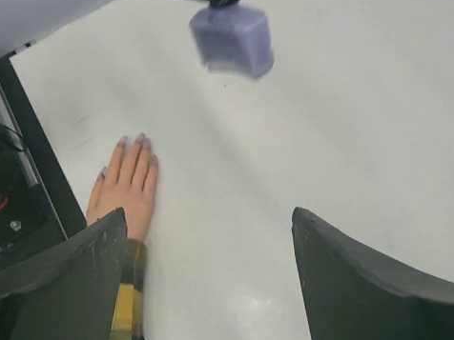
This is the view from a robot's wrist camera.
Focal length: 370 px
(1) How wide is the bottle at (231, 35), so I know how far to open the claw? Measure in centimeters. Leave out the unit.
Solution: 3.6
